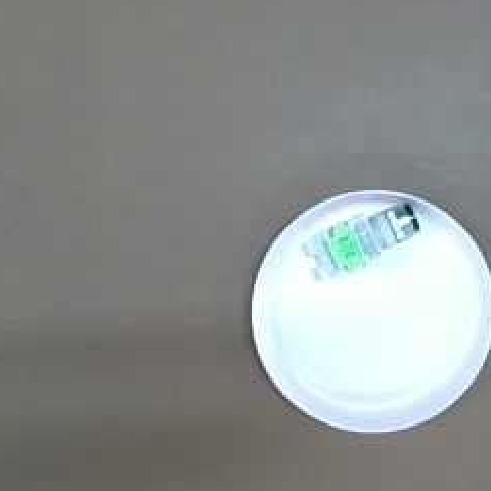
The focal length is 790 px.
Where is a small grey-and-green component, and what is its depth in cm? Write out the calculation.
Pixel: (348, 244)
Edges: (316, 260), (416, 218)
Size in pixels = sqrt((416 - 316)^2 + (260 - 218)^2) = 108 px
Physical size ≈ 7.9 cm
Depth = focal length * physical size / size in pixels = 790 * 7.9 / 108 = 57.8 cm
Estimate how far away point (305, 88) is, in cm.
59.9
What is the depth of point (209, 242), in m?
0.61
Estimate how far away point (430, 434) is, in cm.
62.3
